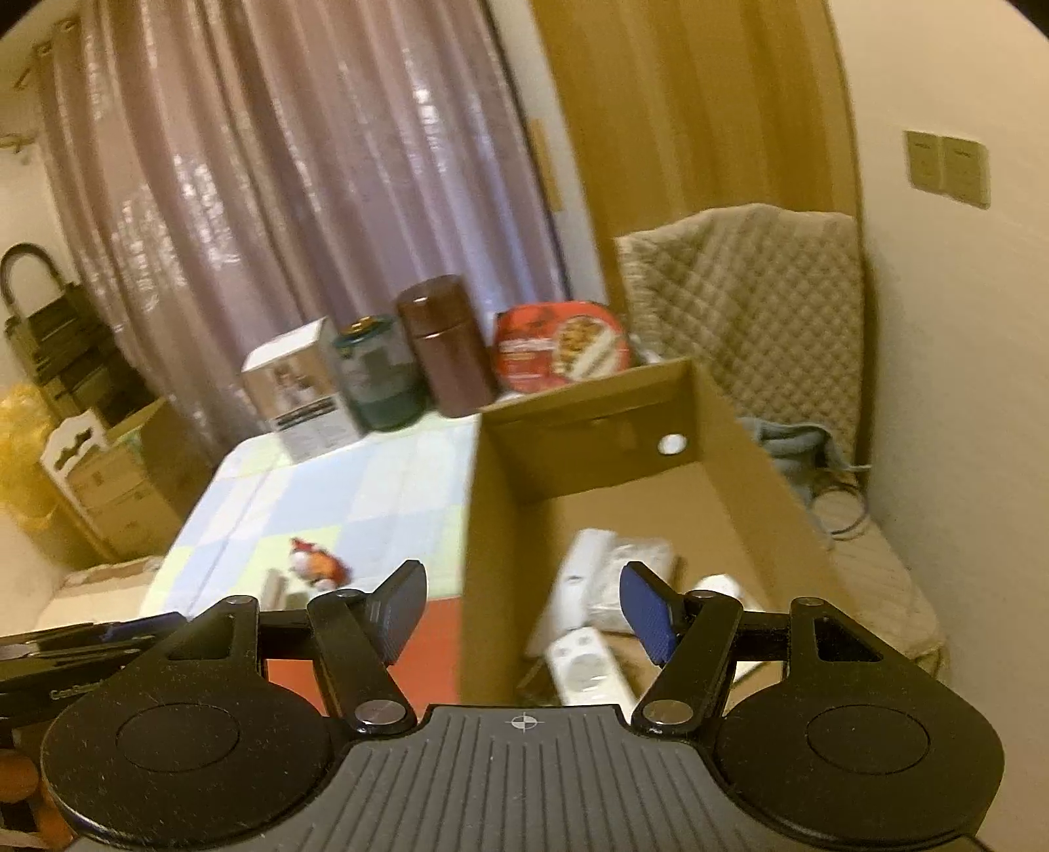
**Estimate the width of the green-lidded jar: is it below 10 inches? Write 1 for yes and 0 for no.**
1

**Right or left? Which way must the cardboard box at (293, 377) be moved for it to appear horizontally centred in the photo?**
right

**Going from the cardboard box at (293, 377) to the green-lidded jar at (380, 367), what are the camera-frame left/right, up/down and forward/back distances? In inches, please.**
right by 5.3; up by 0.5; forward by 1.0

